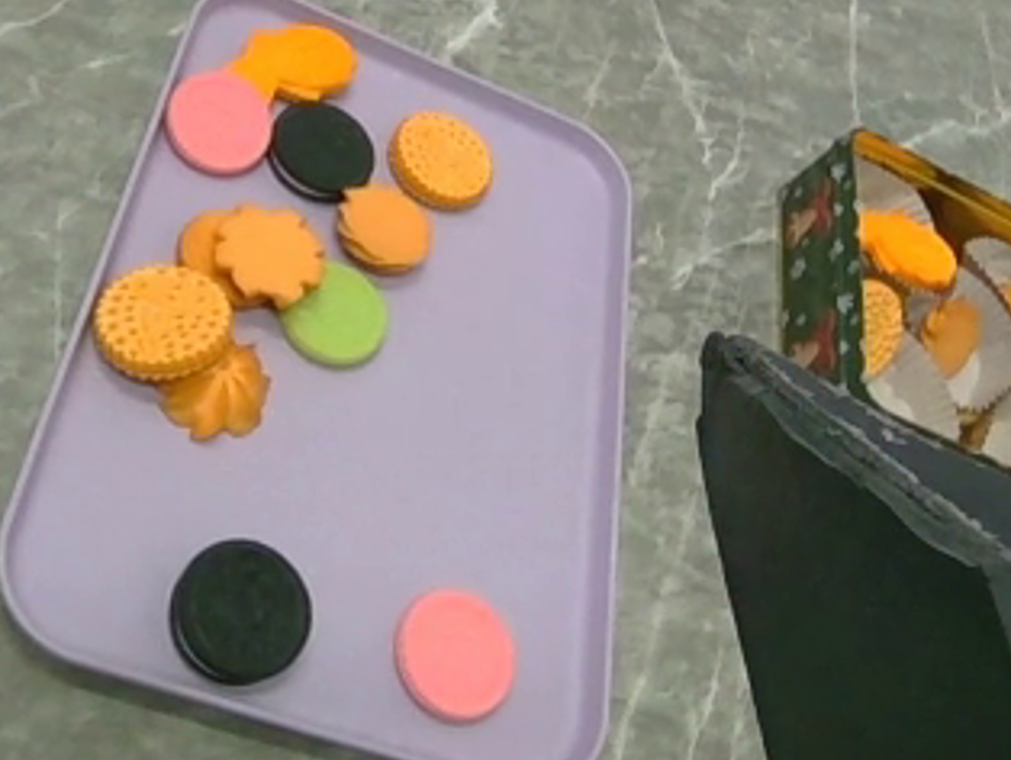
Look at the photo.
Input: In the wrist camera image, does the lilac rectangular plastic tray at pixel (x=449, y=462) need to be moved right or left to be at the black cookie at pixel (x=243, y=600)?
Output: left
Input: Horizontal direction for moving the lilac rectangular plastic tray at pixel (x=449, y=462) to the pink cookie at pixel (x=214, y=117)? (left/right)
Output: left
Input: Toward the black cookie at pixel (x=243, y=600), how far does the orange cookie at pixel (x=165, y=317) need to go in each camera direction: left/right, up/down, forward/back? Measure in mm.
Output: right by 31mm; down by 89mm; back by 37mm
